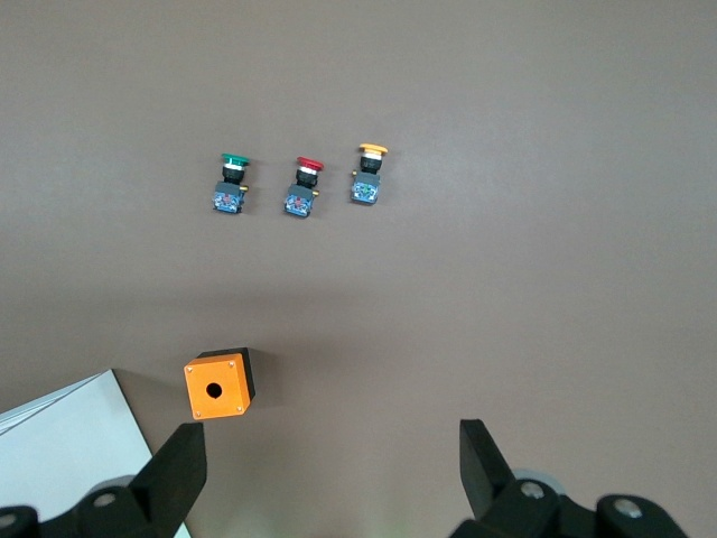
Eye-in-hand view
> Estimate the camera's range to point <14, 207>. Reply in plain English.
62cm.
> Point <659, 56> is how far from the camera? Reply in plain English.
59cm from the camera.
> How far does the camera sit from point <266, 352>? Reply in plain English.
About 65cm from the camera.
